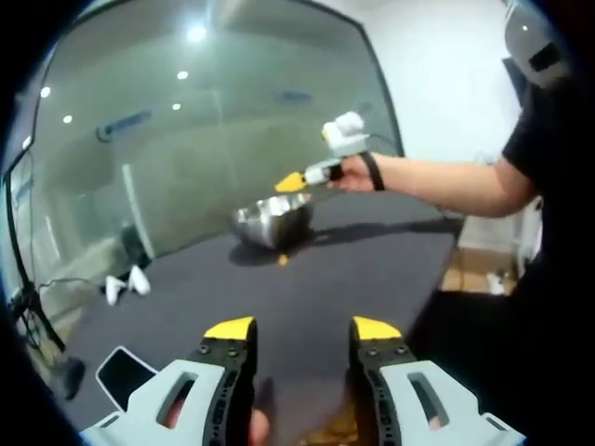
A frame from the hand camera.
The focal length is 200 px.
the stainless steel bowl seen at column 272, row 221 z-depth: 0.348 meters
camera-to-surface at column 354, row 204 distance: 0.617 meters
sensor-to-surface at column 226, row 139 distance: 0.681 meters
camera-nearest of the surface at column 303, row 371 and the surface at column 279, row 263: the surface at column 303, row 371
lens-to-surface at column 322, row 283 distance: 0.266 meters
less depth (the surface at column 333, row 369 vs the surface at column 203, row 229): the surface at column 333, row 369
